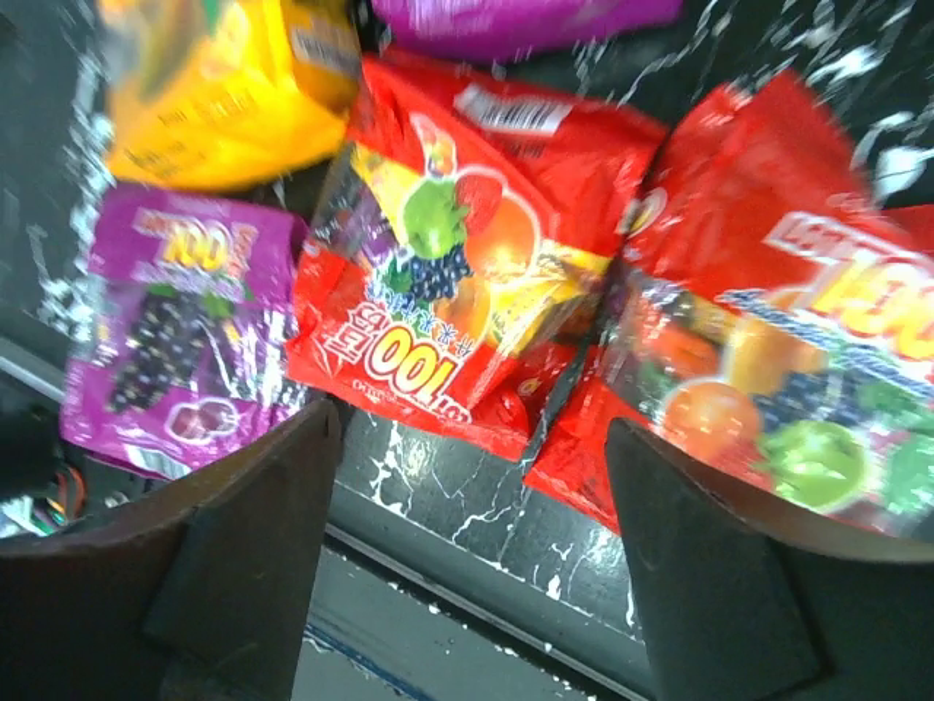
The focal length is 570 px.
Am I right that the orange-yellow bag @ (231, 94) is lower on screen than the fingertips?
no
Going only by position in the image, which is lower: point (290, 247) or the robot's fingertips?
the robot's fingertips
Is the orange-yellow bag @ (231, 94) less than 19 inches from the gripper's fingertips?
yes
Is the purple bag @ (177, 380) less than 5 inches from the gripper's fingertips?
no
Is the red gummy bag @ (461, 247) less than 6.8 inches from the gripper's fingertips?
yes
